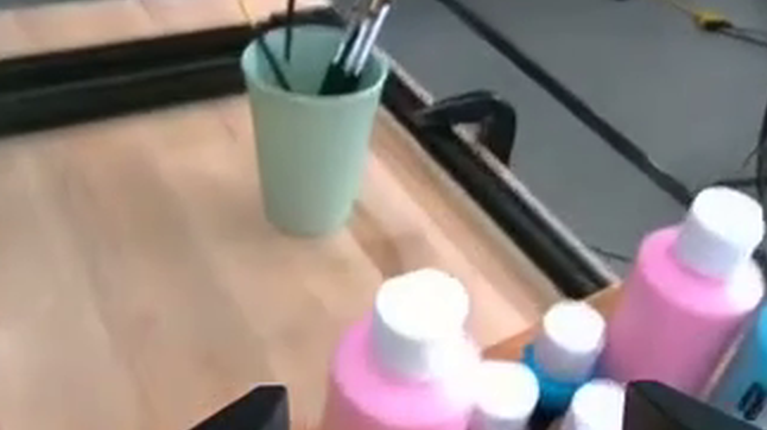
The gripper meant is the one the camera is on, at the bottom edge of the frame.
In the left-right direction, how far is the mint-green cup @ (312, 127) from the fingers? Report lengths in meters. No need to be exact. Should be 0.06 meters to the left.
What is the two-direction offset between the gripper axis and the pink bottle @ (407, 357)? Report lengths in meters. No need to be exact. It's 0.01 meters to the left and 0.05 meters down in the gripper's frame.
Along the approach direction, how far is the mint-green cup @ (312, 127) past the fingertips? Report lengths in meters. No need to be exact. That'd be 0.33 meters.
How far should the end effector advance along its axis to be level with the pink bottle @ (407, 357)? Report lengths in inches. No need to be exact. I'd say 4 inches.
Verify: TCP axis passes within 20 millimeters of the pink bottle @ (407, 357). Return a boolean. False
